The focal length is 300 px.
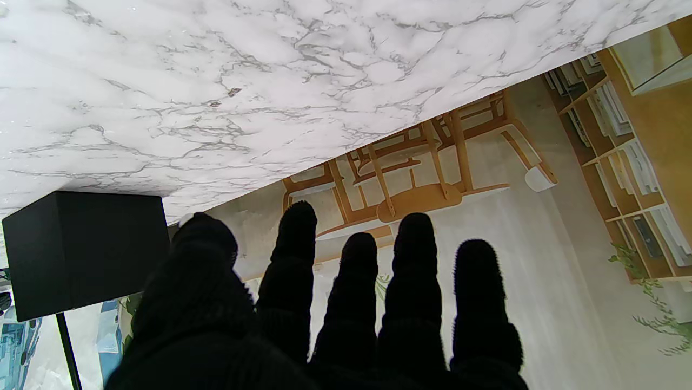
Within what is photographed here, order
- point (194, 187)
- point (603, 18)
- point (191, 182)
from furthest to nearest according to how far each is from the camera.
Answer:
point (194, 187)
point (191, 182)
point (603, 18)

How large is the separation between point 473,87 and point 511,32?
103mm

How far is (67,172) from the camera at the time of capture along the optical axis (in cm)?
32.1

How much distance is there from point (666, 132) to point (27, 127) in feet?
2.977

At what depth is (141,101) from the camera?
23.2 centimetres

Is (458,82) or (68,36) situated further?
(458,82)

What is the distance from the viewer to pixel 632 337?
1.627ft

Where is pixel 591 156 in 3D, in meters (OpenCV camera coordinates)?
(0.481, -0.097, 0.560)

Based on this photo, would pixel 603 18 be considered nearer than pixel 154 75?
No

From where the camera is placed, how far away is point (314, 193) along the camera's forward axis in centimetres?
71.1

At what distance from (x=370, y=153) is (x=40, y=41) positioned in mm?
569

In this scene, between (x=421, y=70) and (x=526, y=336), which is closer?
(x=421, y=70)

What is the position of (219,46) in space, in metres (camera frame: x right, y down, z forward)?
(-0.080, -0.107, 0.196)

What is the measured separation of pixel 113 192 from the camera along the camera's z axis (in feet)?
1.371

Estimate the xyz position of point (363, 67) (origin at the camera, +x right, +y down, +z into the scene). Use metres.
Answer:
(0.021, -0.125, 0.265)

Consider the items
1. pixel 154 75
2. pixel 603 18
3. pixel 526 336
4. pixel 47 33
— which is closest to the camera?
pixel 47 33

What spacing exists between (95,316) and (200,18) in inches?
75.18

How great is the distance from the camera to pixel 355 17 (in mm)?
201

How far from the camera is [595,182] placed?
1.812ft

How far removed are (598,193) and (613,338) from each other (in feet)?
0.840

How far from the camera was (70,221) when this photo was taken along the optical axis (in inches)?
14.61

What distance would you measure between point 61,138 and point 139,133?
0.059 m

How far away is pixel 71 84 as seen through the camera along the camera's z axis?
7.67 inches
